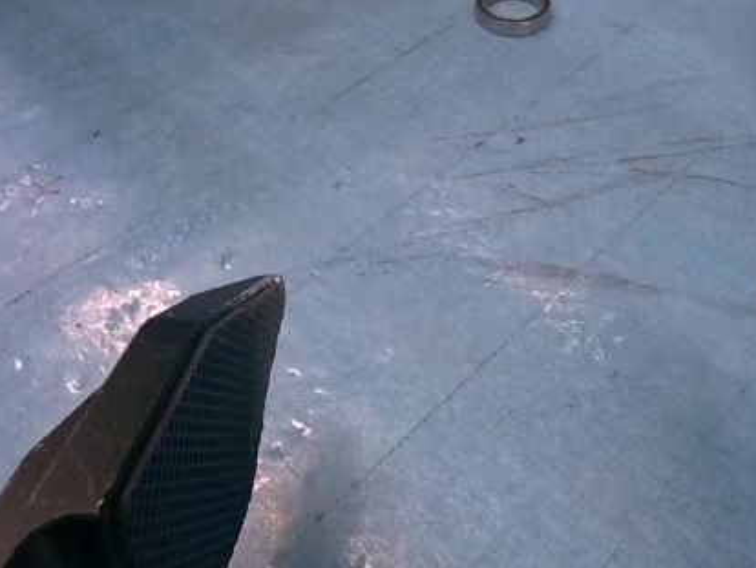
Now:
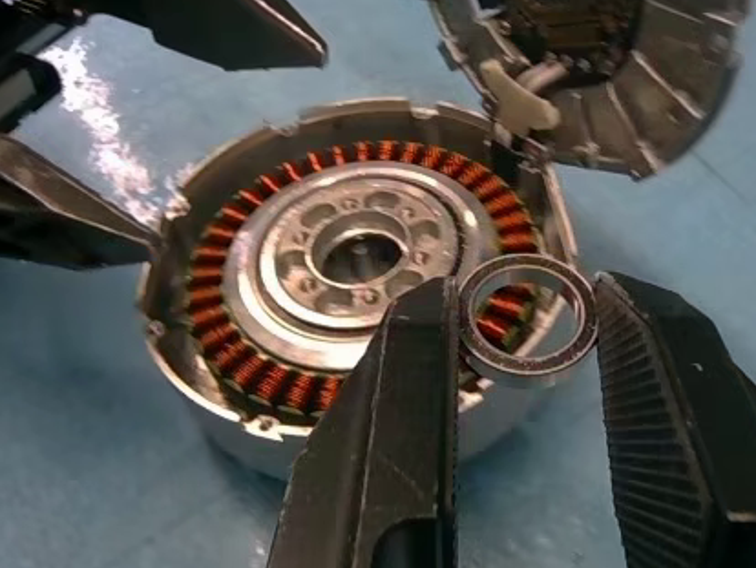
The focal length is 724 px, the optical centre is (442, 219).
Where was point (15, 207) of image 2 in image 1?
out of view
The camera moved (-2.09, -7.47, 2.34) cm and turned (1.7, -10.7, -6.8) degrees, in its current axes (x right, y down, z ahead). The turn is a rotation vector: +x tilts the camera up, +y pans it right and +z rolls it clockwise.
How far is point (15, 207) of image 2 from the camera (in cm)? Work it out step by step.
Match in image 1: out of view, so can't triangulate
Depth: about 12.7 cm
